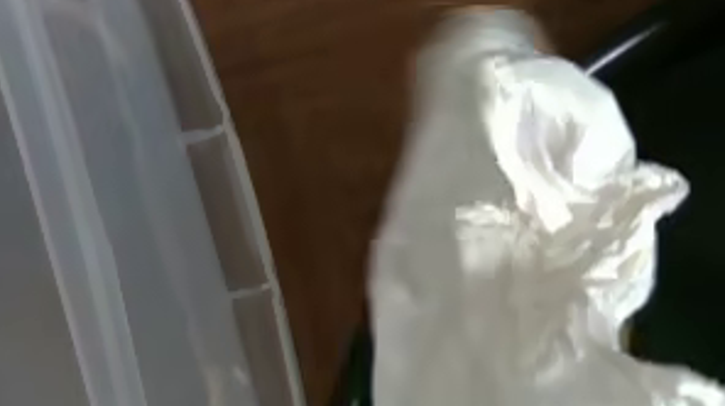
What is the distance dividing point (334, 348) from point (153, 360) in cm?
5.1

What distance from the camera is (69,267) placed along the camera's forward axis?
137 millimetres

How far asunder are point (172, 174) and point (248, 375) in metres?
0.06

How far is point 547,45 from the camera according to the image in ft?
0.76

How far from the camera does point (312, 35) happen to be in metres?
0.25

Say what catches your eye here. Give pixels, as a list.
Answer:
- crumpled white napkin [544, 387]

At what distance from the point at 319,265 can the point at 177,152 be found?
0.169 ft

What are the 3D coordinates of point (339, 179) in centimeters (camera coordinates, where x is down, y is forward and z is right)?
(-0.6, 24.0, -0.6)

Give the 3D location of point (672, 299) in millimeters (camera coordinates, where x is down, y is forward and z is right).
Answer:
(27, 213, 87)

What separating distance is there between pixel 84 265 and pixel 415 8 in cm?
13.9

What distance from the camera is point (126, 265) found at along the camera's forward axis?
24.0 cm

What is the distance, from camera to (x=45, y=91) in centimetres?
14.7

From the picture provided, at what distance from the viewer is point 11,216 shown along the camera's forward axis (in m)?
0.25

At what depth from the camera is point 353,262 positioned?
0.773 ft

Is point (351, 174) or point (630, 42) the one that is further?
point (351, 174)

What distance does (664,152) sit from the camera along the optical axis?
217mm

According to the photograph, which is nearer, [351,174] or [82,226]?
[82,226]

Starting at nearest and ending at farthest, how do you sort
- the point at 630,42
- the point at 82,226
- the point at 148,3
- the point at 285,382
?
the point at 82,226
the point at 630,42
the point at 285,382
the point at 148,3
